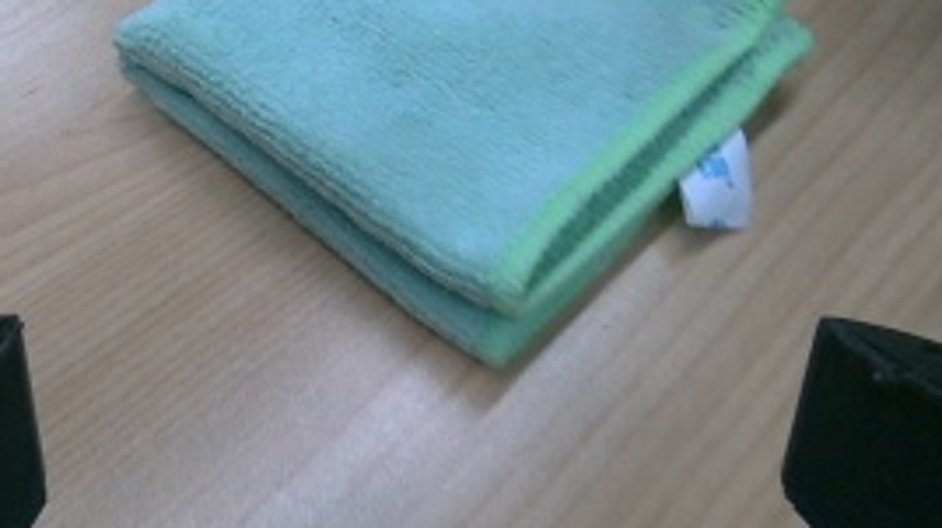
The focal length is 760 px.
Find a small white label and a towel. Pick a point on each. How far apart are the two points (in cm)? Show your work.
Small white label: at (716, 187), depth ≈ 16.8 cm
Towel: at (463, 89), depth ≈ 16.4 cm
Offset in the image plane ≈ 6.0 cm
Depth offset = 16.8 − 16.4 = 0.4 cm
Distance = √(offset in the image plane² + depth offset²) = √(6.0² + 0.4²) = 6.0 cm
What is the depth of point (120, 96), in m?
0.20
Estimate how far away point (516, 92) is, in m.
0.17
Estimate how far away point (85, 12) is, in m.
0.21
